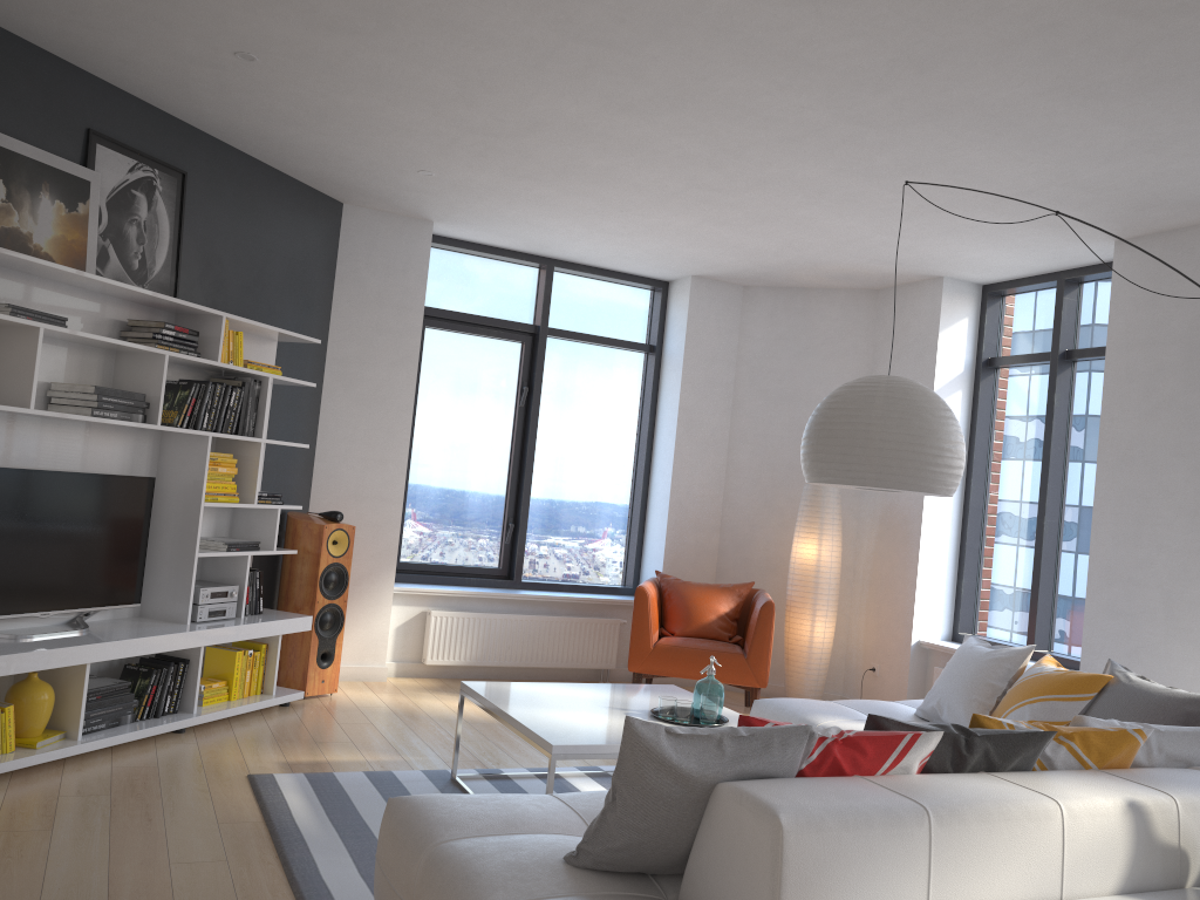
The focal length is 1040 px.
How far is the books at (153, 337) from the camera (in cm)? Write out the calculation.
Endpoints: (119, 331), (197, 344)
Physical span ≈ 38.2 cm
Apparent span = √((197 − 119)² + (344 − 331)²) = 79 px
Depth = focal length × physical span / apparent span = 1040 × 38.2 / 79 = 502.9 cm
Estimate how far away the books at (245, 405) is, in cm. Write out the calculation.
Endpoints: (236, 377), (236, 434)
Physical span ≈ 30.0 cm
Apparent span = 434 − 377 = 57 px
Depth = focal length × physical span / apparent span = 1040 × 30.0 / 57 = 547.4 cm
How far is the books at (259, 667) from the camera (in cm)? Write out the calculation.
Endpoints: (259, 642), (253, 694)
Physical span ≈ 28.5 cm
Apparent span = √((259 − 253)² + (694 − 642)²) = 52 px
Depth = focal length × physical span / apparent span = 1040 × 28.5 / 52 = 570.0 cm
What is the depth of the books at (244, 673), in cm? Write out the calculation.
Endpoints: (245, 648), (244, 697)
Physical span ≈ 25.8 cm
Apparent span = √((245 − 244)² + (697 − 648)²) = 49 px
Depth = focal length × physical span / apparent span = 1040 × 25.8 / 49 = 547.6 cm
